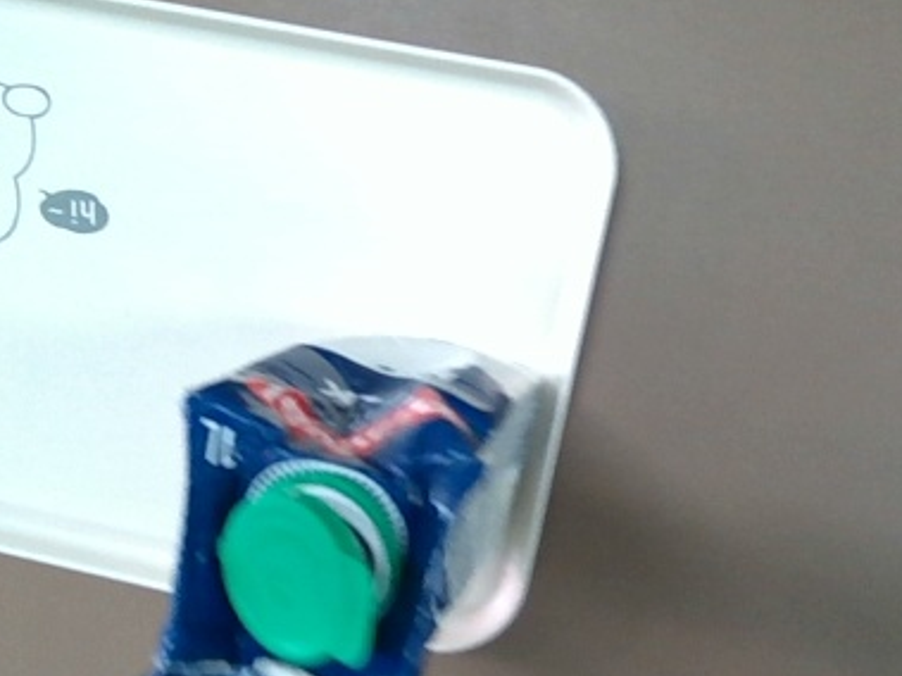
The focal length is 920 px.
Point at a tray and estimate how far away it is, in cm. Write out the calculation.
Location: (84, 198)
Edges: (130, 582), (230, 15)
Apparent size = sqrt((230 - 130)**2 + (582 - 15)**2) = 576 px
Actual size ~ 22.3 cm
Distance = focal length * actual size / apparent size = 920 * 22.3 / 576 = 35.6 cm
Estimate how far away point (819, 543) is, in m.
0.348
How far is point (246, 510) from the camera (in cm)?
15.8
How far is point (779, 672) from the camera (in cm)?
35.9
